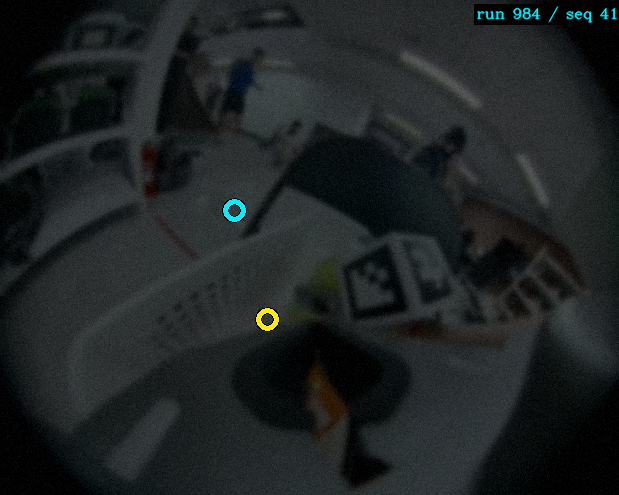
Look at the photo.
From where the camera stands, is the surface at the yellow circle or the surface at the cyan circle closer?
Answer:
The surface at the yellow circle.
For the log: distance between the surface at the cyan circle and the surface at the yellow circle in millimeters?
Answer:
Approx. 1201 millimetres.
